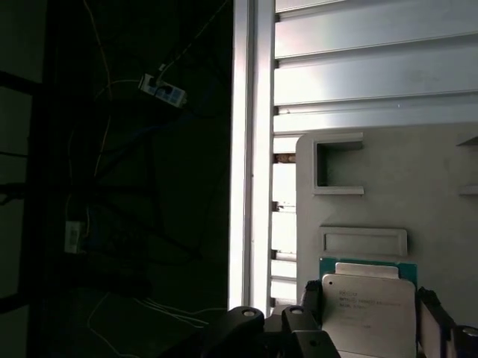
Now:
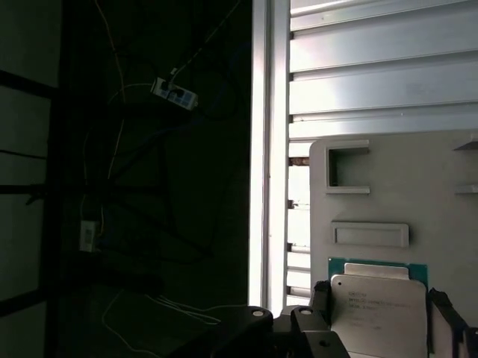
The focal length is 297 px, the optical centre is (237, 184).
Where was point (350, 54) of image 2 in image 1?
[341, 39]
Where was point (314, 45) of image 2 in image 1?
[302, 29]
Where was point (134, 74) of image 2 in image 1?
[120, 70]
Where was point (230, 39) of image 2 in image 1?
[220, 35]
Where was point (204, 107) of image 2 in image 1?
[193, 104]
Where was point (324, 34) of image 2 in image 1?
[313, 16]
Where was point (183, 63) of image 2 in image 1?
[171, 59]
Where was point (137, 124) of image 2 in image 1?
[123, 122]
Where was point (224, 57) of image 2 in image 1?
[213, 53]
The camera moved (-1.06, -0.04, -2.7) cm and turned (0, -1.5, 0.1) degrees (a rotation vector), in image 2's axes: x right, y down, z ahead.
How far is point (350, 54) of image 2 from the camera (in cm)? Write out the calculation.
Match in image 1: (341, 39)
Lens distortion: small
With the camera's turn undone = (341, 39) rotated by (0, 1.5, -0.1) degrees = (350, 37)
Shift in y = 37 − 54 = -17 px
Pixels from centre = 37 − 184 = -147 px
Depth = (focal length × move down − pixels from centre × move ahead) / shift = (297 × (-0.04) − (-147) × (-2.7)) / (-17) = (-11.88 − 396.9) / (-17) = -408.78 / (-17) = 24.0 cm
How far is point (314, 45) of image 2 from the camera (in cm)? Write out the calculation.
Match in image 1: (302, 29)
Lens distortion: small
With the camera's turn undone = (302, 29) rotated by (0, 1.5, -0.1) degrees = (310, 28)
Shift in y = 28 − 45 = -17 px
Pixels from centre = 28 − 184 = -156 px
Depth = (focal length × move down − pixels from centre × move ahead) / shift = (297 × (-0.04) − (-156) × (-2.7)) / (-17) = (-11.88 − 421.2) / (-17) = -433.08 / (-17) = 25.5 cm
